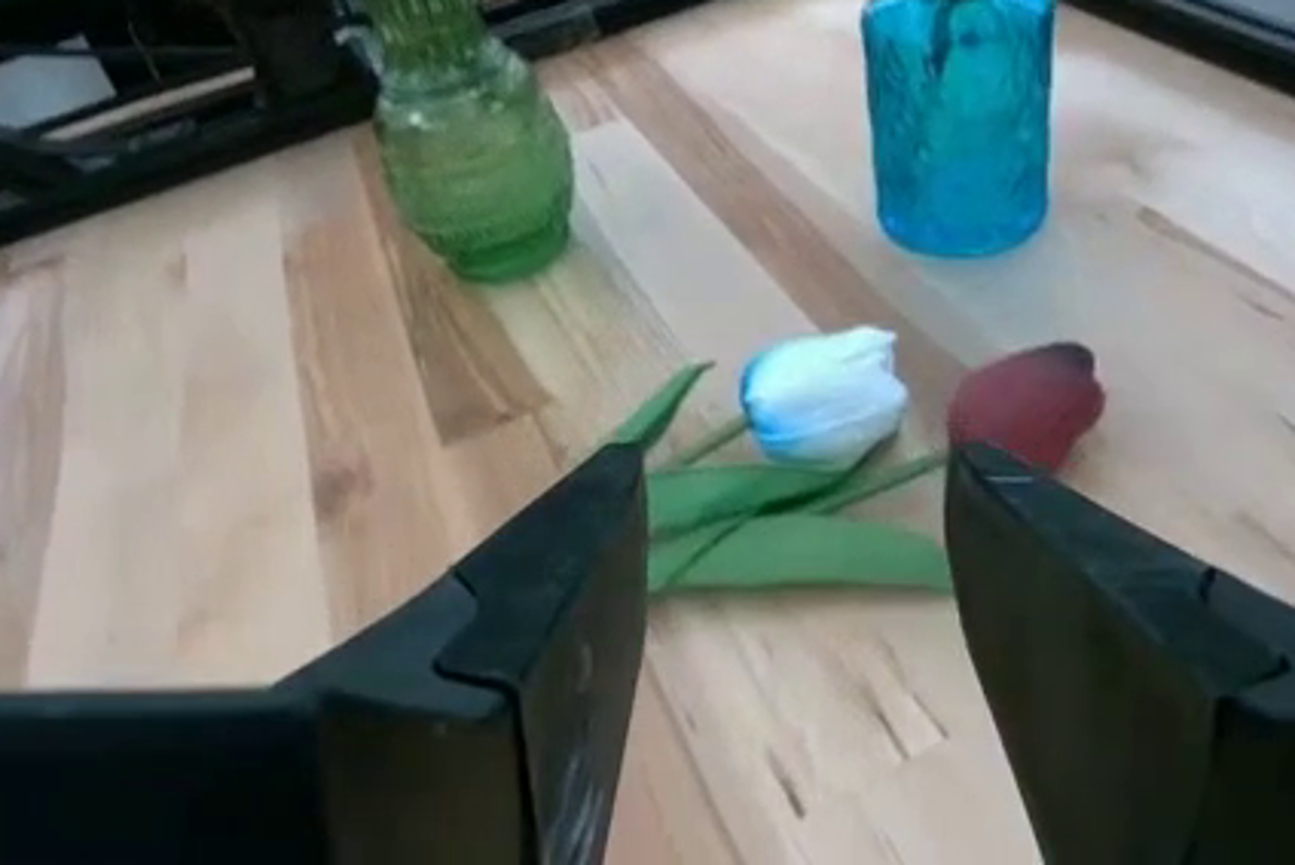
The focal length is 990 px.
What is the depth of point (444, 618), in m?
0.066
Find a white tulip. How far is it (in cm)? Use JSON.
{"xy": [823, 392], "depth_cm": 26.9}
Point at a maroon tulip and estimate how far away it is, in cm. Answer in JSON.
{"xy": [1027, 404], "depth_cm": 26.0}
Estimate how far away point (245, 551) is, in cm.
30.6
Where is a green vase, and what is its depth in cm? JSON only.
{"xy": [468, 126], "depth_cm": 35.5}
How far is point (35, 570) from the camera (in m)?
0.316
